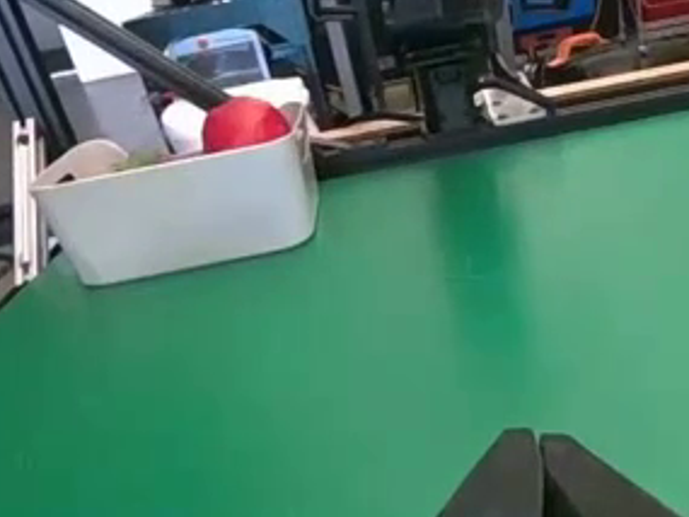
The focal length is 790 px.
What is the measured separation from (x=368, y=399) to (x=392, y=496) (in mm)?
77

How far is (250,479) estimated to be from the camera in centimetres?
35.1

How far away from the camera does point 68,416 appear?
17.63 inches

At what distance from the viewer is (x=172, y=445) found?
39.3 centimetres

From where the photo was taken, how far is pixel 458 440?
0.337m

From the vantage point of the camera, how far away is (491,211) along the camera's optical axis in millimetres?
576

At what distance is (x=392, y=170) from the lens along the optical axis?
2.378ft

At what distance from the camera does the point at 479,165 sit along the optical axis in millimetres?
683

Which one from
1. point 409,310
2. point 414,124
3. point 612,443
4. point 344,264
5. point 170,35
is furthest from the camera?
point 170,35

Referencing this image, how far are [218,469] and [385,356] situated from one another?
4.18 inches

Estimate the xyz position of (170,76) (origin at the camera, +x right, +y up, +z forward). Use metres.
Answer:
(-0.146, 0.155, 0.725)

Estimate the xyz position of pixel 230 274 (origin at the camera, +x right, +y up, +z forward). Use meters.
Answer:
(-0.079, -0.012, 0.584)

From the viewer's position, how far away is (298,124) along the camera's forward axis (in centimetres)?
60.3

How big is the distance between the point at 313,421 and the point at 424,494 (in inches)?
3.38

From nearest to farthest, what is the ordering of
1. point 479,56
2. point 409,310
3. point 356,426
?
point 356,426 < point 409,310 < point 479,56

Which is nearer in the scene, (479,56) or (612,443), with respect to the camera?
(612,443)

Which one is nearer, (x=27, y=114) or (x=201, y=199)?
(x=201, y=199)

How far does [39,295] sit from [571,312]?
1.352 ft

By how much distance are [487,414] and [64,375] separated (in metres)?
0.272

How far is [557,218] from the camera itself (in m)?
0.537

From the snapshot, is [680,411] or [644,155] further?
[644,155]

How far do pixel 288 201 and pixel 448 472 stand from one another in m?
0.302

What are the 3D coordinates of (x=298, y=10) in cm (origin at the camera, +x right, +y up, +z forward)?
(-13.5, 79.4, 267.1)
